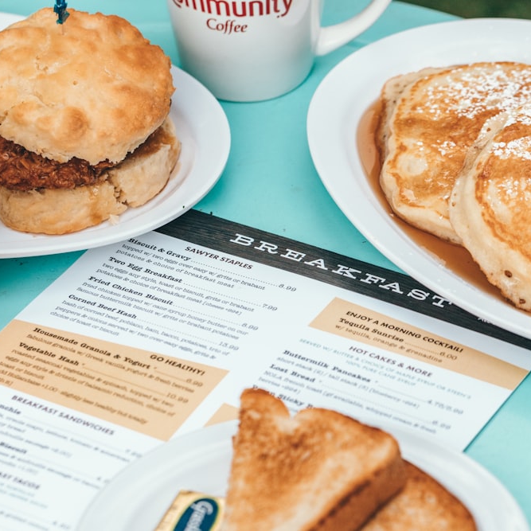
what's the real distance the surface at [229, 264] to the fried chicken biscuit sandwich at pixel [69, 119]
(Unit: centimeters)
10.8 cm
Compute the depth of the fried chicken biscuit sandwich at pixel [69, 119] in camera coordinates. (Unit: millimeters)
569 mm
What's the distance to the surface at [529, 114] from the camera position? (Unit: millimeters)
606 mm
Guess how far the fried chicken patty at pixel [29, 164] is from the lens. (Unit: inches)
22.9 in
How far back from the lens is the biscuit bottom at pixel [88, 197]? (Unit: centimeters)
59.0 cm
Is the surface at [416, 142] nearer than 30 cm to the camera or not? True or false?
false
